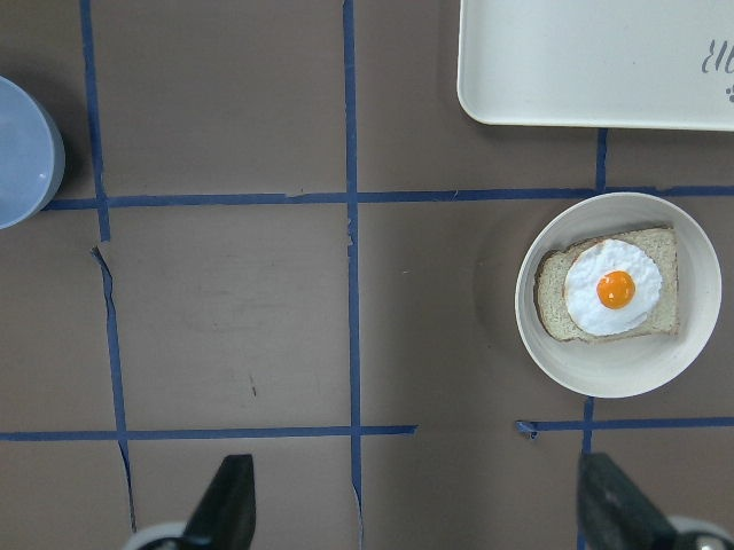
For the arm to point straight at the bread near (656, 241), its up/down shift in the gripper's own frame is 52 millimeters up.
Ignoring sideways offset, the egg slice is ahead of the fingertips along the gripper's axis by 342 millimeters.
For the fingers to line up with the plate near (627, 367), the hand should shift 243 millimeters right.
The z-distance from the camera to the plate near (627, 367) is 533 millimeters.
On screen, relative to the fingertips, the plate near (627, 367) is higher.
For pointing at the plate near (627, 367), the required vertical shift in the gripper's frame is down.
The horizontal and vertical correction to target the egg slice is 212 millimeters right and 11 millimeters up.
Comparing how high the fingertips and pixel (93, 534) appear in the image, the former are higher.
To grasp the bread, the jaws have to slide right.
